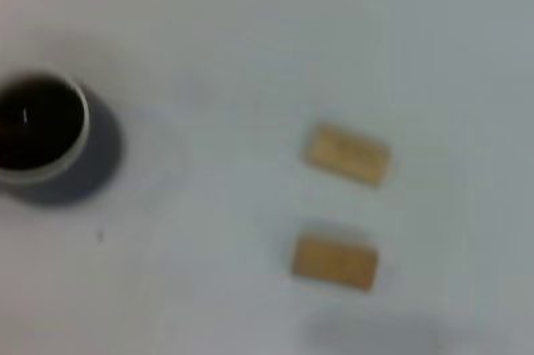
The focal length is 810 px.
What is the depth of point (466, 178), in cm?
65.6
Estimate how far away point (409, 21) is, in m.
0.679
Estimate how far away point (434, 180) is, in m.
0.652
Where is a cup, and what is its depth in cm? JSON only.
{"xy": [24, 166], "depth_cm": 57.5}
